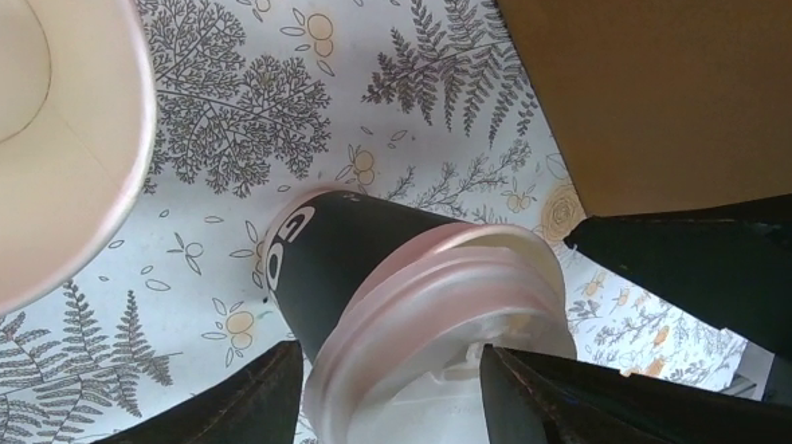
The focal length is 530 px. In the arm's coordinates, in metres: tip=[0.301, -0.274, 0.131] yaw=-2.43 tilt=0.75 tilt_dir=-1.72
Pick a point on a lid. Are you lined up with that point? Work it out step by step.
Lid: at (434, 356)
Going straight down, the gripper lands at: (334, 314)
Gap right in the picture ≈ 0.005 m
Gap up in the picture ≈ 0.005 m, after correcting for the viewing angle (in raw pixels, the point is below the landing spot)
Picture right, in the arm's axes = (cos(yaw), sin(yaw)) = (cos(-2.43), sin(-2.43)) = (-0.757, -0.653)
Picture up, in the arm's axes = (-sin(yaw), cos(yaw)) = (0.653, -0.757)
Move = gap right × picture right + gap up × picture up = 0.005 × (-0.757, -0.653) + 0.005 × (0.653, -0.757) = (-0.001, -0.007) m
Goal = tip + move = (0.301, -0.274) + (-0.001, -0.007) = (0.300, -0.281) m
Length of the move = √((-0.001)² + (-0.007)²) = 0.007 m
Lined up (within 0.02 m)? 0.007 < 0.02, so yes
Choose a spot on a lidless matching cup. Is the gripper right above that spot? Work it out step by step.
Lidless matching cup: at (30, 114)
Going straight down, the gripper lands at: (334, 314)
Gap right in the picture ≈ -0.069 m
Gap up in the picture ≈ 0.061 m
Picture right, in the arm's axes = (cos(yaw), sin(yaw)) = (cos(-2.43), sin(-2.43)) = (-0.757, -0.653)
Picture up, in the arm's axes = (-sin(yaw), cos(yaw)) = (0.653, -0.757)
Move = gap right × picture right + gap up × picture up = -0.069 × (-0.757, -0.653) + 0.061 × (0.653, -0.757) = (0.092, -0.001) m
Goal = tip + move = (0.301, -0.274) + (0.092, -0.001) = (0.393, -0.275) m
Length of the move = √(0.092² + (-0.001)²) = 0.092 m
Lined up (within 0.02 m)? 0.092 ≥ 0.02, so no
